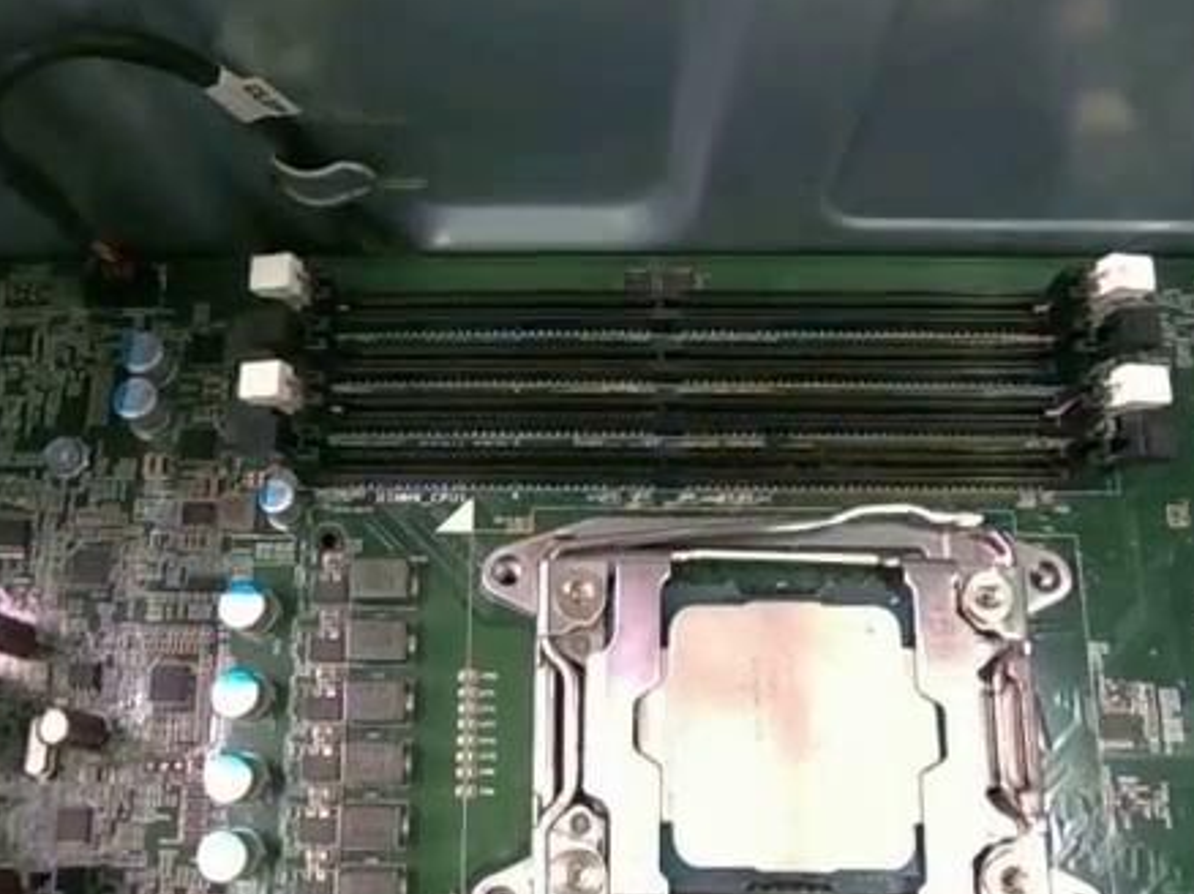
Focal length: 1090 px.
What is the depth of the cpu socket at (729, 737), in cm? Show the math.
True size ~ 8.3 cm
Edge pixels: (532, 745), (1038, 726)
Size in the image = sqrt((1038 - 532)**2 + (745 - 726)**2) = 506 px
Distance = focal length * true size / size in the image = 1090 * 8.3 / 506 = 17.9 cm
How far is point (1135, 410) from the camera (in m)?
0.181
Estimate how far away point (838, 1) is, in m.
0.146
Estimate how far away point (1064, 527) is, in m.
0.191
